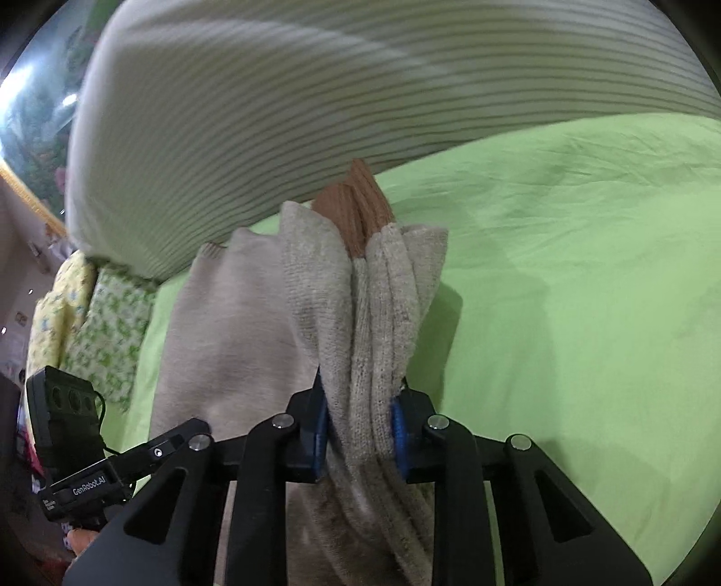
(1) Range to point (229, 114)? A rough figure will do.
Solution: about 0.18 m
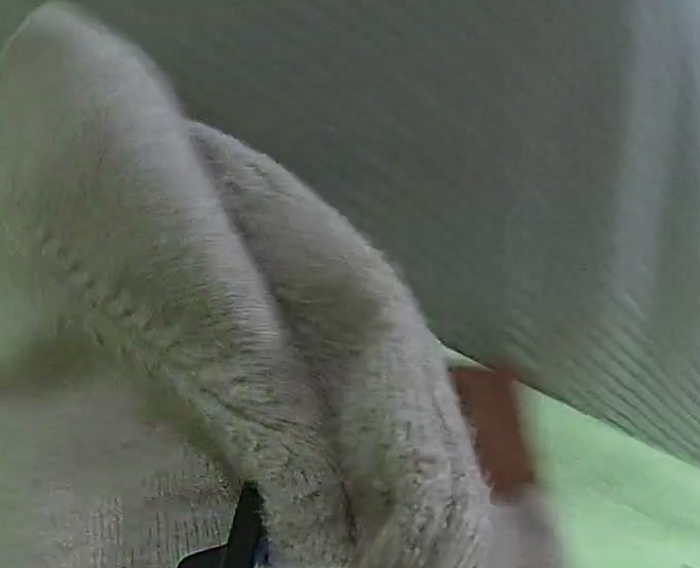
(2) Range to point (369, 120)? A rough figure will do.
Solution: about 0.28 m
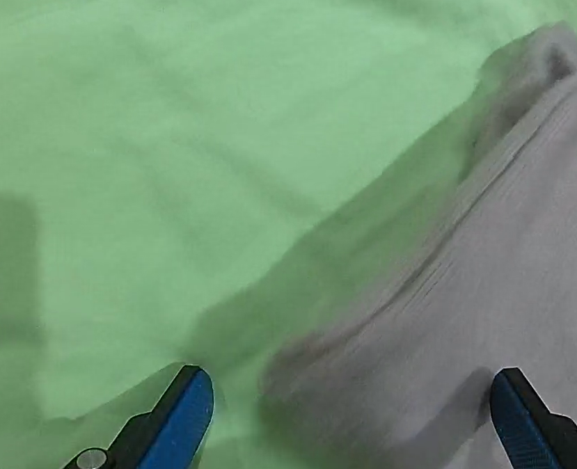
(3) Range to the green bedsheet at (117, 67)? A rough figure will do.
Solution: about 0.12 m
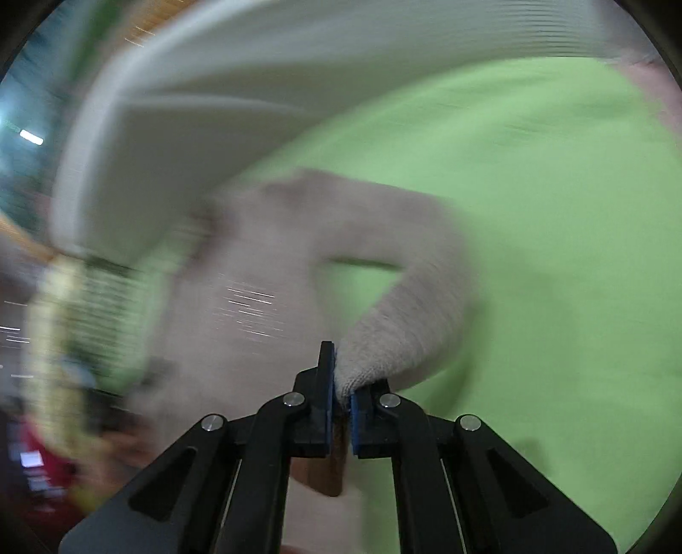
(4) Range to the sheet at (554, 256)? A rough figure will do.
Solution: about 0.18 m
